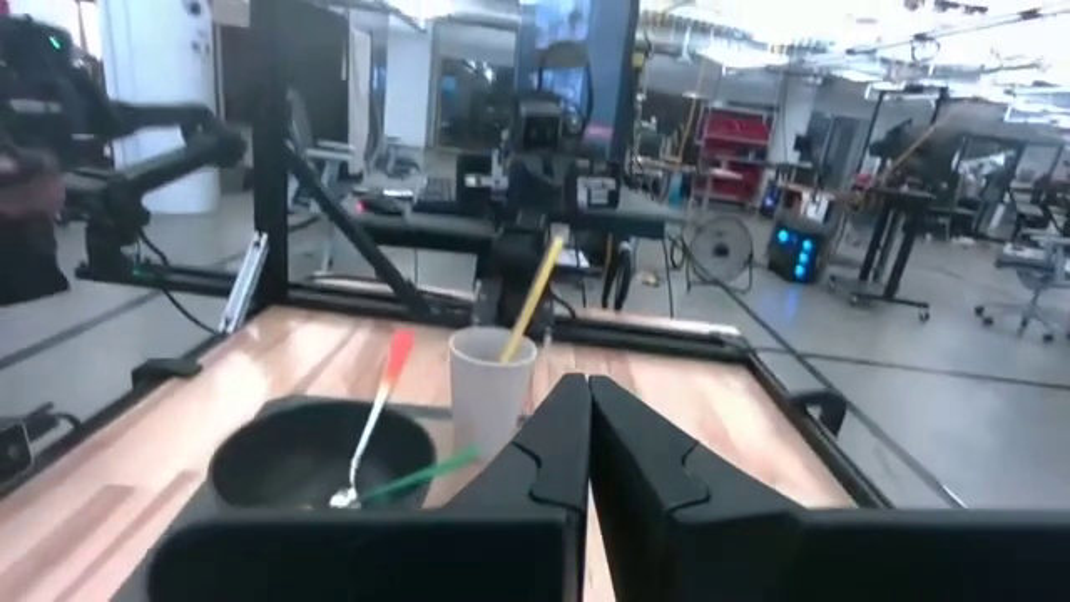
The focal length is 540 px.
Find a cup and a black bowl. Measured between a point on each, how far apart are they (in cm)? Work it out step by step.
Cup: at (489, 383), depth: about 47.7 cm
Black bowl: at (280, 462), depth: about 40.5 cm
Gap across the image: about 15.9 cm
Depth gap = 47.7 - 40.5 = 7.2 cm
Total distance = sqrt(gap across the image^2 + depth gap^2) = sqrt(15.9^2 + 7.2^2) = 17.5 cm
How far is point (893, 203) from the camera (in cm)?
391.7
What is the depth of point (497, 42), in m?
4.102
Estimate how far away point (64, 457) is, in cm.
43.8
